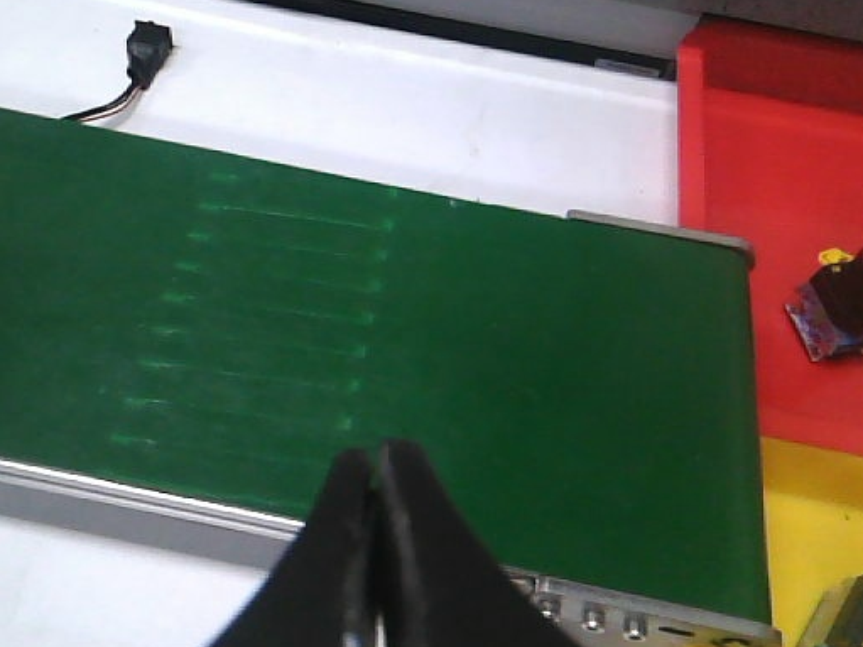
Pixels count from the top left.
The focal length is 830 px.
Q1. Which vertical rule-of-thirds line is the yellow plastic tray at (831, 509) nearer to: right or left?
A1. Right

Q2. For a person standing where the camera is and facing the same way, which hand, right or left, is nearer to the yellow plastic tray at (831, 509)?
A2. Right

